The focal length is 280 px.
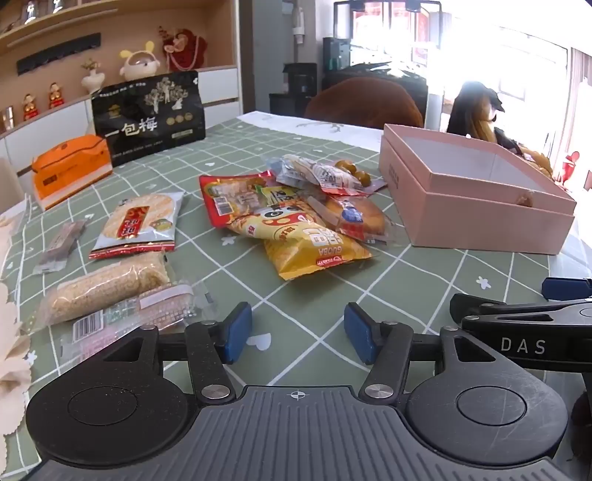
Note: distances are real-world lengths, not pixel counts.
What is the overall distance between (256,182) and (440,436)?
27.6cm

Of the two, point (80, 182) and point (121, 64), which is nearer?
point (80, 182)

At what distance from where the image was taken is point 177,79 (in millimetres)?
466

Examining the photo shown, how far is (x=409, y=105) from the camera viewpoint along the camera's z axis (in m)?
0.892

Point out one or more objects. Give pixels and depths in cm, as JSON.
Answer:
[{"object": "red packet", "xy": [229, 200], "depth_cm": 25.8}, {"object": "wrapped pastry", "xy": [355, 218], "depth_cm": 21.0}, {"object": "open pink box", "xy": [474, 196], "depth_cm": 19.1}, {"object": "rice cracker pack", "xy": [141, 226], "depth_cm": 22.5}, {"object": "black standing pouch", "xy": [148, 115], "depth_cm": 45.6}, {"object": "orange box", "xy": [70, 167], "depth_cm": 33.1}]

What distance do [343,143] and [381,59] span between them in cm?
204.4

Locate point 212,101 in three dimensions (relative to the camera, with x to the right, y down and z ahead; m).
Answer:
(-0.441, -0.757, 1.281)

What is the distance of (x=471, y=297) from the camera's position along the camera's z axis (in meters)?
0.146

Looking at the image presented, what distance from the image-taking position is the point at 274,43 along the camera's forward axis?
233.0cm

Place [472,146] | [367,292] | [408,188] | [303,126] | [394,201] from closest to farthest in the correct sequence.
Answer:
1. [367,292]
2. [408,188]
3. [394,201]
4. [472,146]
5. [303,126]

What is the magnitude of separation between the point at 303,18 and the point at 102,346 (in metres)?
2.701

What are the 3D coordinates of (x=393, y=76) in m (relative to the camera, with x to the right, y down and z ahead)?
(0.751, -1.306, 1.766)

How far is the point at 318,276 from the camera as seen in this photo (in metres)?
0.197

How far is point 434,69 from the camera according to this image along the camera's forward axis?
1598 millimetres

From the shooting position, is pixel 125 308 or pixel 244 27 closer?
pixel 125 308

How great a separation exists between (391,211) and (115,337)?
0.271m

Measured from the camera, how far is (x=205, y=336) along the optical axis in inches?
3.45

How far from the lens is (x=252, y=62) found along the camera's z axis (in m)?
2.657
